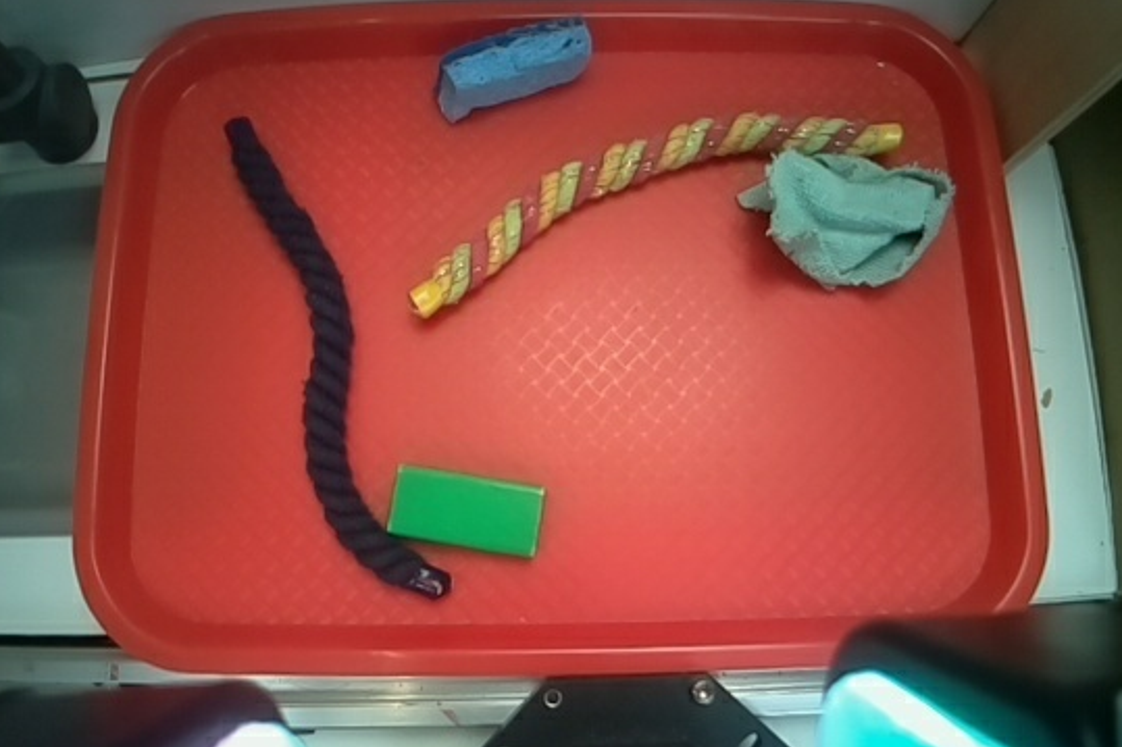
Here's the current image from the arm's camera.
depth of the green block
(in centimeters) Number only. 28.4
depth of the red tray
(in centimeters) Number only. 29.1
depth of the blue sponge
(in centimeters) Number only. 30.1
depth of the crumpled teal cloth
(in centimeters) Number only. 28.6
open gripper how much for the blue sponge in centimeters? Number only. 2.9
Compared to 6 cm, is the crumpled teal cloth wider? Yes.
